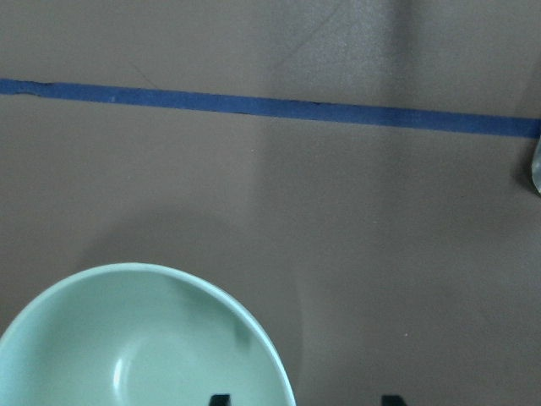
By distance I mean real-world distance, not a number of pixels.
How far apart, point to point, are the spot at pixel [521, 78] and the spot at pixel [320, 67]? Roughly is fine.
Around 10 centimetres.

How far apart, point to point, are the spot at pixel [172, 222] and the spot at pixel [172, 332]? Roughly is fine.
Around 6 centimetres.

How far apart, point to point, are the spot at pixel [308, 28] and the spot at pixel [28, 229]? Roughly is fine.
Around 20 centimetres.

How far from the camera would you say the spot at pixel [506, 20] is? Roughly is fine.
Around 20 centimetres.

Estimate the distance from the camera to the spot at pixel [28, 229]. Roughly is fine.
Around 23 centimetres.

